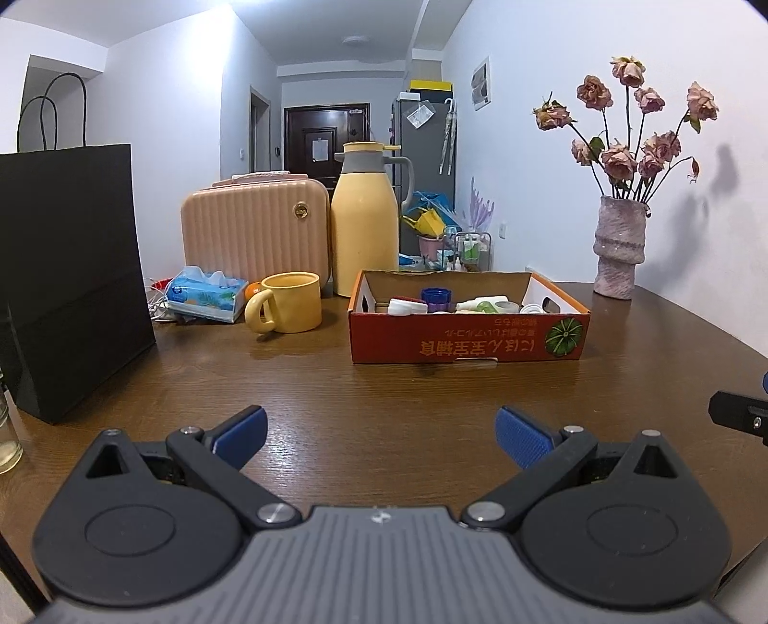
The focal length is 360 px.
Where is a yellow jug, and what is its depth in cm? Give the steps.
Pixel: (364, 207)
Endpoints: (331, 217), (398, 223)
Span in pixels = sqrt((398 - 331)^2 + (223 - 217)^2) = 67 px
True span: about 13.4 cm
Depth = focal length * true span / span in pixels = 360 * 13.4 / 67 = 72.0 cm
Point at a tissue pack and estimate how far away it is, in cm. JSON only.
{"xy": [196, 293], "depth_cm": 55.7}
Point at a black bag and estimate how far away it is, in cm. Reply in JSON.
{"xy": [76, 321], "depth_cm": 33.1}
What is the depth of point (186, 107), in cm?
222.8
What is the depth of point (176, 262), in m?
2.676
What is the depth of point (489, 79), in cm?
189.6
